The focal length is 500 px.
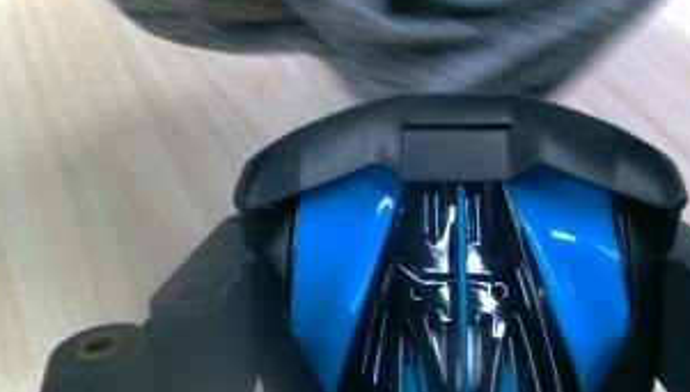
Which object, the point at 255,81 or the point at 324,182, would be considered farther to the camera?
the point at 255,81

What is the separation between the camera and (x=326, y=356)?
0.072 m

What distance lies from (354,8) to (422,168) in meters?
0.070

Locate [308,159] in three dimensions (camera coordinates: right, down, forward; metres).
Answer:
(-0.005, -0.005, 0.073)

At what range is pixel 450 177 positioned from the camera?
0.230 feet

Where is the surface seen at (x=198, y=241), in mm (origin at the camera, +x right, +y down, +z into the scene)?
(-61, 20, 218)

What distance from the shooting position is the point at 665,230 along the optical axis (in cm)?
6.9

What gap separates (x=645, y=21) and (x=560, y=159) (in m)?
0.211

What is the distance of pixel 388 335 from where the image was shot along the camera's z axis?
2.86 inches

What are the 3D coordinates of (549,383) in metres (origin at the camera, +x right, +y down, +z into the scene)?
(0.029, 0.027, 0.068)

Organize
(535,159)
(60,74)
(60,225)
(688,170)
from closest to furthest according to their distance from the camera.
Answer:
(535,159) < (688,170) < (60,225) < (60,74)

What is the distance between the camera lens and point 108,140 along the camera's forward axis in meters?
0.259

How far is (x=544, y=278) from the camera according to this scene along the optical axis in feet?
0.223

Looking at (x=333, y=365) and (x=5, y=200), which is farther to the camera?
(x=5, y=200)

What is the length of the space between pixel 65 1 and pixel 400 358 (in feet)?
1.126

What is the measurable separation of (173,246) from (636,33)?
0.234 metres

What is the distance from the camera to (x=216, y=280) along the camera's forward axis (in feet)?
0.217

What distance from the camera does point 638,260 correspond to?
6.8cm

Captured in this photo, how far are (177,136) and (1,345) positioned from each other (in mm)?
112

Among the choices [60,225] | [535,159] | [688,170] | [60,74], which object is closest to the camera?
[535,159]

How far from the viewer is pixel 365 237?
0.073 metres

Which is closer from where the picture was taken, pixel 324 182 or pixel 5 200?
pixel 324 182

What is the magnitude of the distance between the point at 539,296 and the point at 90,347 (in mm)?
58
